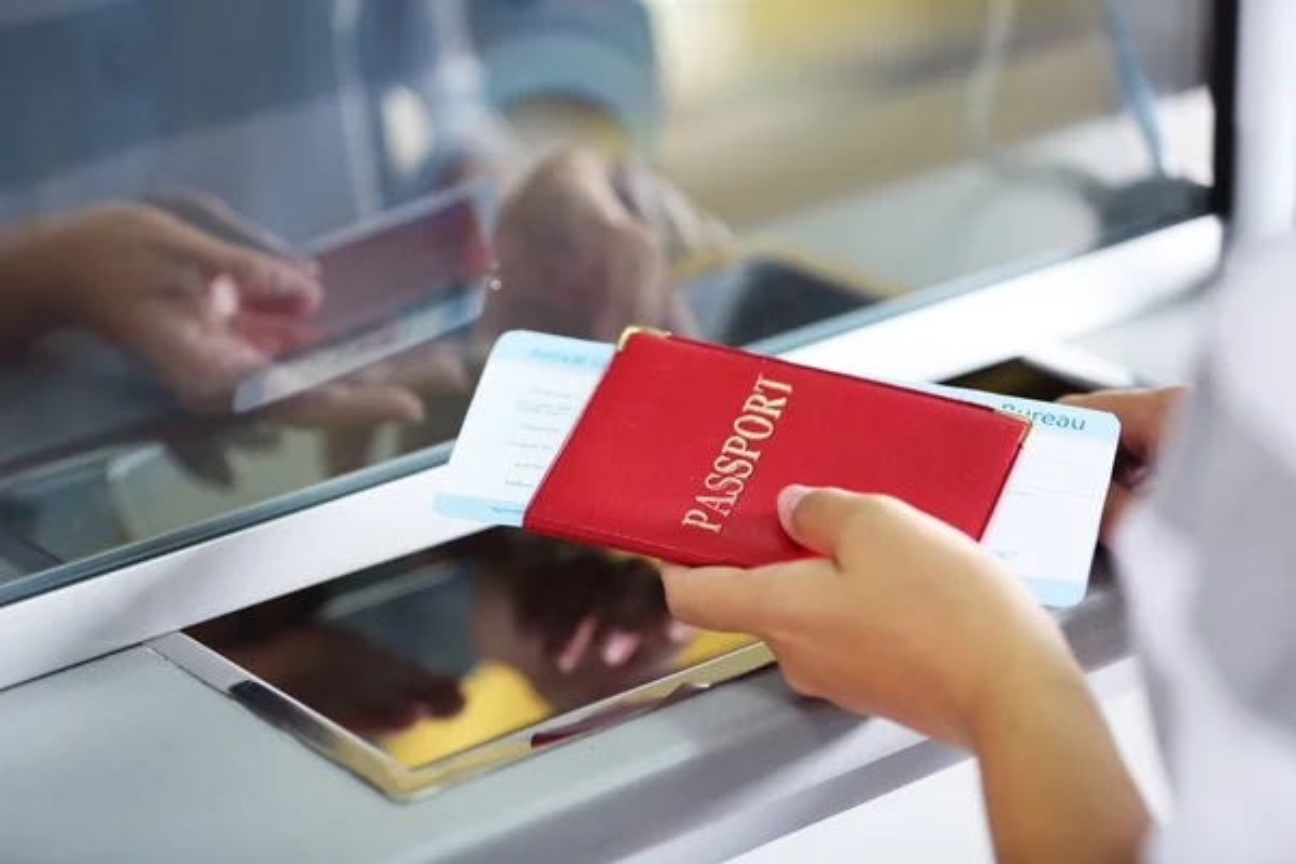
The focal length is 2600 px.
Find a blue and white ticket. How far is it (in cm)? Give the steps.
Position in the image: (571, 376)
Edge pixels: (467, 415), (1102, 500)
Span in the image = √((1102 − 467)² + (500 − 415)²) = 641 px
True span ≈ 18.6 cm
Depth = focal length × true span / span in the image = 2600 × 18.6 / 641 = 75.4 cm
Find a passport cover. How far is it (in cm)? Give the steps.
Position in the image: (752, 443)
Edge pixels: (549, 469), (1020, 443)
Span in the image = √((1020 − 549)² + (469 − 443)²) = 472 px
True span ≈ 13.6 cm
Depth = focal length × true span / span in the image = 2600 × 13.6 / 472 = 74.9 cm
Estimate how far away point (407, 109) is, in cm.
80.5
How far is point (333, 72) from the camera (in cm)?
78.7
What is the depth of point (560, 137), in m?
0.85
